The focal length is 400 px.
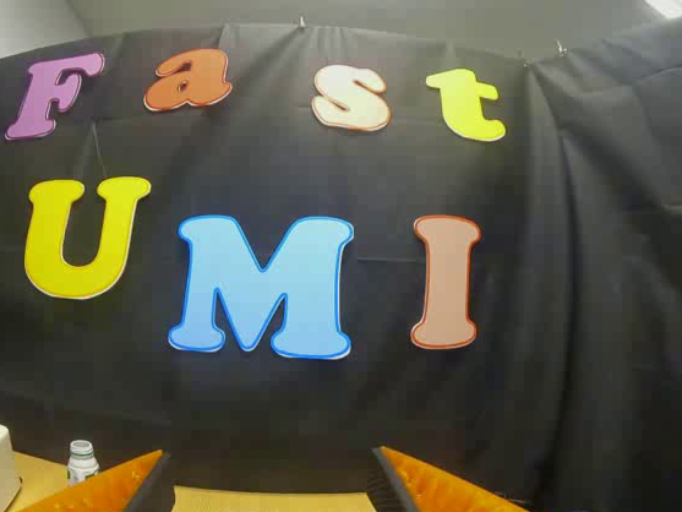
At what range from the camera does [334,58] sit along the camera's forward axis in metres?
0.822

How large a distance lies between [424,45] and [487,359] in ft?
2.803

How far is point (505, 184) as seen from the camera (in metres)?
0.832

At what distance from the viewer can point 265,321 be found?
2.290 ft

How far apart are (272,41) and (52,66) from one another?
1.860 ft

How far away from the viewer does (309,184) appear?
75.9 cm

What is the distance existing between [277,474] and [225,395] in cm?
21.6

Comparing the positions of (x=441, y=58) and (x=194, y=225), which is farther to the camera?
(x=441, y=58)

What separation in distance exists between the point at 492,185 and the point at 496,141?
0.429 feet

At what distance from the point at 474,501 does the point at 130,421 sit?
74.9 cm

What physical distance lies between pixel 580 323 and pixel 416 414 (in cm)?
42.5

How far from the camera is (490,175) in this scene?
82.9 centimetres

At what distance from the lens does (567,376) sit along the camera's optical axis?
759 millimetres

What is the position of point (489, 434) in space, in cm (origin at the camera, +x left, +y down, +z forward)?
(-34.3, 43.1, 76.1)

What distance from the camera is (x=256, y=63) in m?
0.791

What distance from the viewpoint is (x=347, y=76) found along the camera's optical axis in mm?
817

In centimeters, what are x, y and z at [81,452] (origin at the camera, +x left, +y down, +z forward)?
(39.3, 34.3, 45.1)

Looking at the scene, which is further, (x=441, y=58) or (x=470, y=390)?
(x=441, y=58)

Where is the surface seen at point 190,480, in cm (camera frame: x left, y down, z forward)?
(28.6, 50.8, 63.4)

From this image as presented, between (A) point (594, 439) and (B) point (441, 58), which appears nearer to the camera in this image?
(A) point (594, 439)

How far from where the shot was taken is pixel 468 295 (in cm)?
77.9
